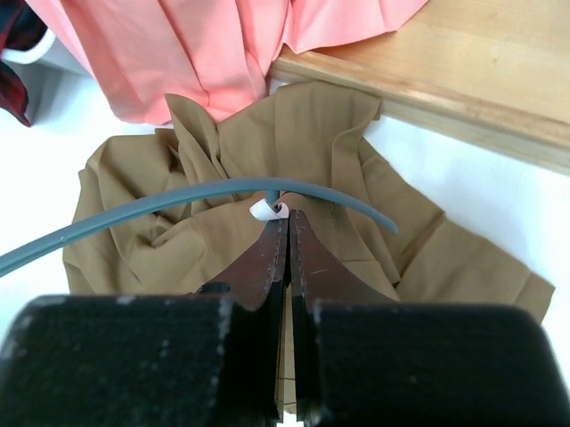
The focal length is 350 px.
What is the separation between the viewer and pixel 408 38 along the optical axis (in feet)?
1.285

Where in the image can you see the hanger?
(179, 200)

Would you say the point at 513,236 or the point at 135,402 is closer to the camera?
the point at 135,402

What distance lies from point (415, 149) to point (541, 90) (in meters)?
0.131

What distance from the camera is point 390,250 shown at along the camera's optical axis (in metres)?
0.322

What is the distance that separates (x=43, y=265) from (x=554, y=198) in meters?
0.585

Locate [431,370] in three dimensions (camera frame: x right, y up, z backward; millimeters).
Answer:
(15, -17, -36)

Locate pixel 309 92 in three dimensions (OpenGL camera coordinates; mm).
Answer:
(21, 121, -359)

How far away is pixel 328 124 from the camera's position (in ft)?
1.172

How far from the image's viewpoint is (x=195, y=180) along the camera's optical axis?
0.375m

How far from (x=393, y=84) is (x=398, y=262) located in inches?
6.55

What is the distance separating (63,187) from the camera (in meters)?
0.486

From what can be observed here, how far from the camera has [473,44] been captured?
37.2 cm

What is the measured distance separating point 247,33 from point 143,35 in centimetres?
9.6

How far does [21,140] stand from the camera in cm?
55.1

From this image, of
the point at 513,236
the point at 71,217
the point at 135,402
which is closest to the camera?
the point at 135,402

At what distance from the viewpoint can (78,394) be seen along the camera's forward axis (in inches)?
1.40

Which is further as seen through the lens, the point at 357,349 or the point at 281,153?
the point at 281,153

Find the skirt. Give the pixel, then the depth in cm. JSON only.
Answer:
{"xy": [356, 160], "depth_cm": 34.7}
